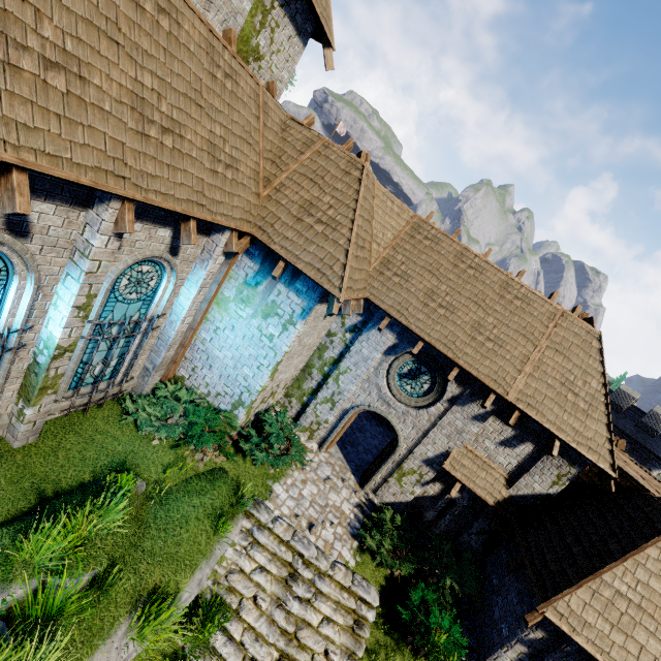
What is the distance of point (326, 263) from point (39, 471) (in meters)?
7.64

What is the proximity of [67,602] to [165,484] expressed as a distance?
2941 millimetres

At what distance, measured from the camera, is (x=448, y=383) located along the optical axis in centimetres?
1080

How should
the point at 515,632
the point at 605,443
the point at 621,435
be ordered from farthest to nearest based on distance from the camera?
the point at 621,435
the point at 605,443
the point at 515,632

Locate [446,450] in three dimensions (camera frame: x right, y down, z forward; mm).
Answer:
(3881, 4019, 11039)

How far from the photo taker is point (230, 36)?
7.57 m

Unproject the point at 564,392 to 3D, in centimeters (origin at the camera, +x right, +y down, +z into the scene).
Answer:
(711, 190, 1005)

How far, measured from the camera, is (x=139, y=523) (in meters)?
7.18

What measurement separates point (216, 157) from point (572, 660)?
14.1 metres

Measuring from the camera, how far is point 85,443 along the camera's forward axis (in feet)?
25.6

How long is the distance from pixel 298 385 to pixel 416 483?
5421mm

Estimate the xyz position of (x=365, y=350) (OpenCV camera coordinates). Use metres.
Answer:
(1.20, 0.70, 11.49)

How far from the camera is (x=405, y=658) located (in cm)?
882

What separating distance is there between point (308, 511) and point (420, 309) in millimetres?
7326

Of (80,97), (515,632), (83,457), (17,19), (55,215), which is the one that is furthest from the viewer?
(515,632)

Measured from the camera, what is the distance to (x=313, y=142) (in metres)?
9.74

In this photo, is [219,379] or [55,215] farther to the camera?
[219,379]

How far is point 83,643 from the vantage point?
5211 millimetres

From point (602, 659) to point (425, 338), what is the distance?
8.21 metres

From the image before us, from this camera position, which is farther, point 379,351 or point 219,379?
point 379,351

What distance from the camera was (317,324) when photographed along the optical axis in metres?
10.3

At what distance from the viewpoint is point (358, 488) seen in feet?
40.0

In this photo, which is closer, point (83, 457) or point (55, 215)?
point (55, 215)
